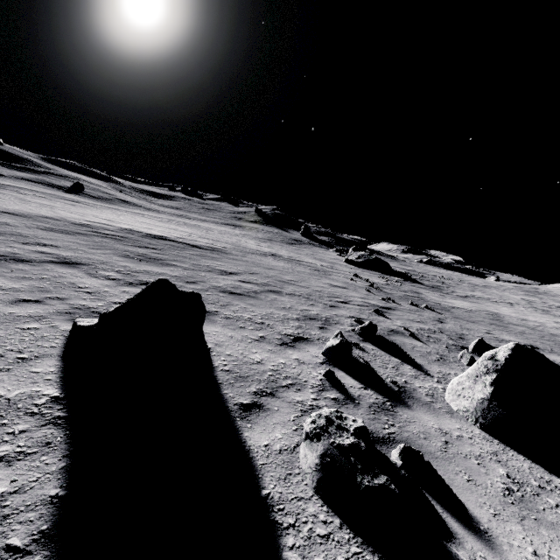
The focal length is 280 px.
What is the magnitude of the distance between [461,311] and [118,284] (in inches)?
670

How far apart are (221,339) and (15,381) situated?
2.72 metres

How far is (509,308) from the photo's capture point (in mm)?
24750

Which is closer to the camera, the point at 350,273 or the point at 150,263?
the point at 150,263

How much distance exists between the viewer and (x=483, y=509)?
104 inches

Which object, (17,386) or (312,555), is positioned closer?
(312,555)

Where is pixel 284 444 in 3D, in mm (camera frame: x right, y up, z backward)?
(49, -1654, -2822)

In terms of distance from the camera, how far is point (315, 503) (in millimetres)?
2250

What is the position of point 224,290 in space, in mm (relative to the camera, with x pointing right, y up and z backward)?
(-1659, -327, -8359)

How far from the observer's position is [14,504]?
1723 mm

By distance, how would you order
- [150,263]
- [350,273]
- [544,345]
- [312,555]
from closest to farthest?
[312,555], [150,263], [544,345], [350,273]

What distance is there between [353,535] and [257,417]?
4.48ft

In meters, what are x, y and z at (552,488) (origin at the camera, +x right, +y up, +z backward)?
(3.09, -2.37, -3.17)

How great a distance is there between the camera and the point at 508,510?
270cm

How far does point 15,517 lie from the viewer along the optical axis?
1658mm

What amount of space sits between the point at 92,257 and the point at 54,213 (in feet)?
33.7

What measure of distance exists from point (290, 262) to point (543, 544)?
18375mm

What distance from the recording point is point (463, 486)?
2.86 m

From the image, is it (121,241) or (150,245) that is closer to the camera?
(121,241)

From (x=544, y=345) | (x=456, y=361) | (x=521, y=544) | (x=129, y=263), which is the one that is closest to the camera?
(x=521, y=544)

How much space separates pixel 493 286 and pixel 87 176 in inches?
3621

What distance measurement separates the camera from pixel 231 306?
23.0 feet

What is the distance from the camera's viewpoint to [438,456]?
3244 mm
